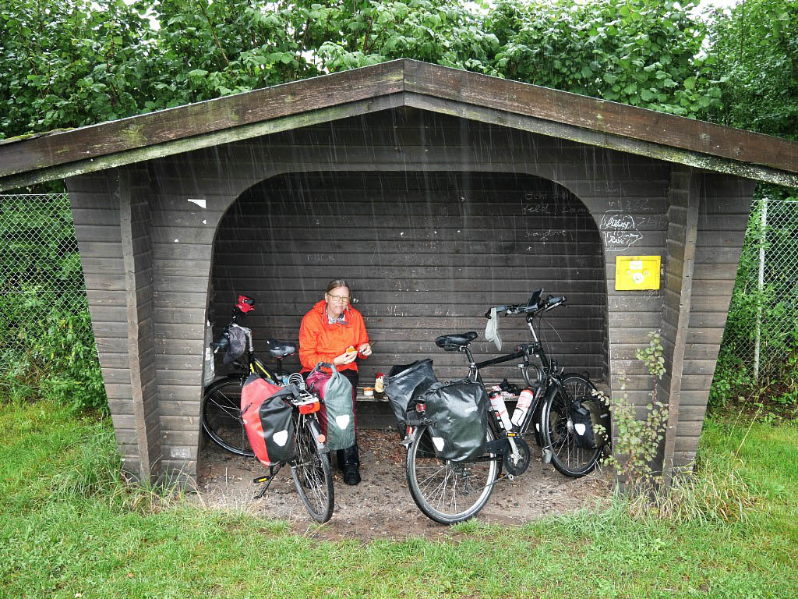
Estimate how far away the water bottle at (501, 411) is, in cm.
481.6
